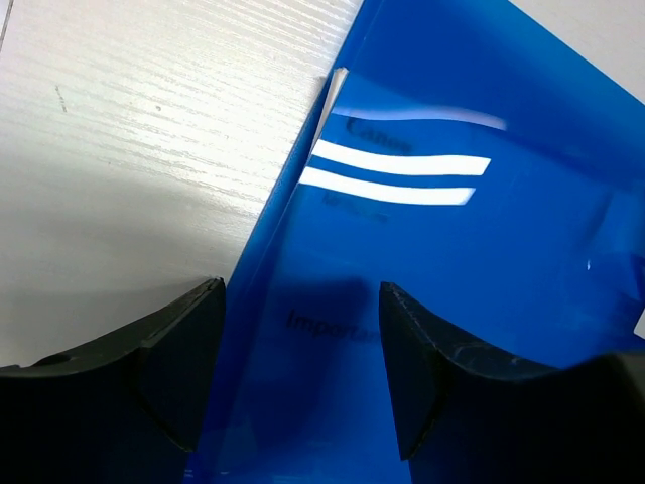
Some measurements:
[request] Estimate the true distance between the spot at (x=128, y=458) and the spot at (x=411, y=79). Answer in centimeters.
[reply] roughly 15.2 cm
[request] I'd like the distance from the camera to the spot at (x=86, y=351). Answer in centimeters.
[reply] roughly 8.1 cm
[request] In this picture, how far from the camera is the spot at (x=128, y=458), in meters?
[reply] roughly 0.076 m
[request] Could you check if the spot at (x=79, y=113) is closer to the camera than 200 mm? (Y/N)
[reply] Y
